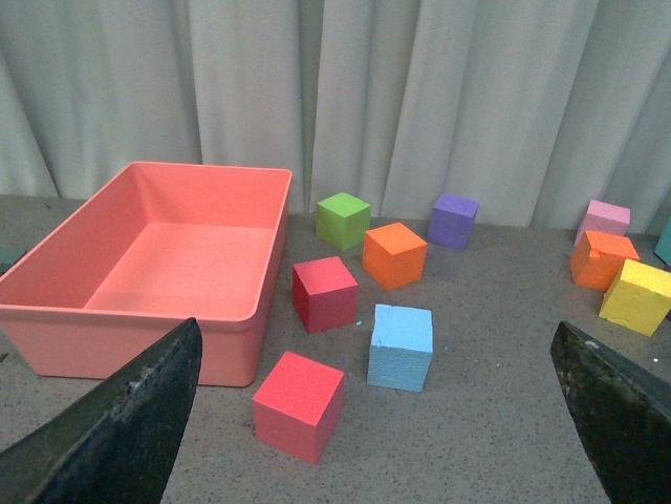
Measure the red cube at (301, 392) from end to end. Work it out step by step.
Real span ≈ 8.1 cm
Edge pixels: (278, 448), (315, 361)
Span in pixels = √((315 - 278)² + (448 - 361)²) = 95 px
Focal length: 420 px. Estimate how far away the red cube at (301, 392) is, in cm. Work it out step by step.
Depth = focal length × real span / span in pixels = 420 × 8.1 / 95 = 35.8 cm
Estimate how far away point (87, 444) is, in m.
0.062
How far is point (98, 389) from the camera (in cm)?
7.3
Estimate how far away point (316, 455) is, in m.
0.354
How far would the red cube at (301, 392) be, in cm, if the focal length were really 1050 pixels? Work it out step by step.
Depth = focal length × real span / span in pixels = 1050 × 8.1 / 95 = 89.5 cm
